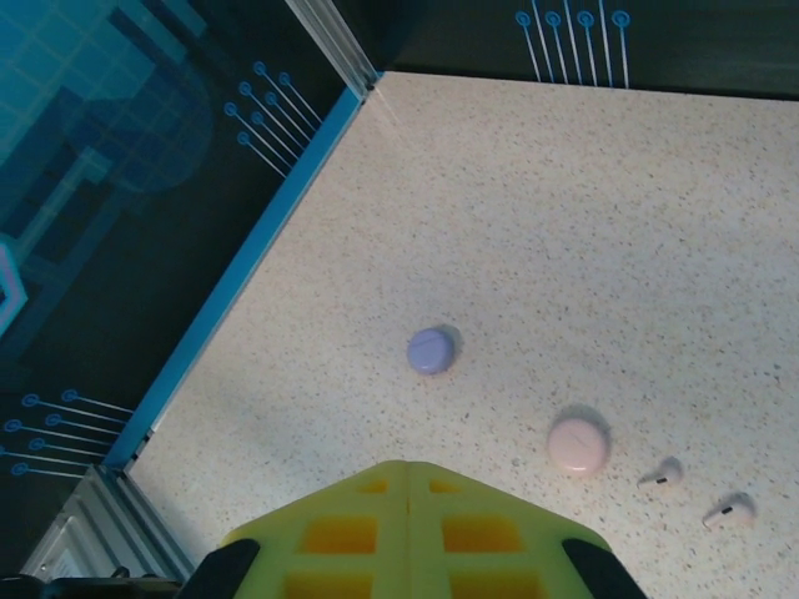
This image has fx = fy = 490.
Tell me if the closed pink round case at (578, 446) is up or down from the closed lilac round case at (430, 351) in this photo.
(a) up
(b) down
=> (b)
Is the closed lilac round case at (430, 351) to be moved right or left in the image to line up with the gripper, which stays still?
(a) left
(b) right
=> (a)
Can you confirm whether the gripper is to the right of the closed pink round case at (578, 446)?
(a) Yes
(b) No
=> (b)
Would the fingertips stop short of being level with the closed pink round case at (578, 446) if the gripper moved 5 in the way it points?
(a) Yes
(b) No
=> (a)
